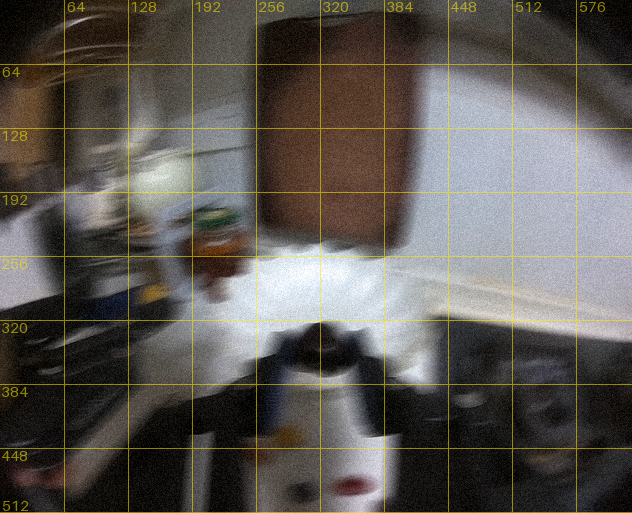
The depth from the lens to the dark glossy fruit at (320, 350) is 107 mm.
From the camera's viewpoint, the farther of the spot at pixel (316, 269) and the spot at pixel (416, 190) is the spot at pixel (316, 269).
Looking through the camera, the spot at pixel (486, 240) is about 341 mm away.
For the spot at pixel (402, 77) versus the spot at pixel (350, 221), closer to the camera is the spot at pixel (402, 77).
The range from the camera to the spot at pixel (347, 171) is 339 mm.
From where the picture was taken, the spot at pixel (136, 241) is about 329 mm away.
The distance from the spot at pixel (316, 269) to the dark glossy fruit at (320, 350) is 316 mm.
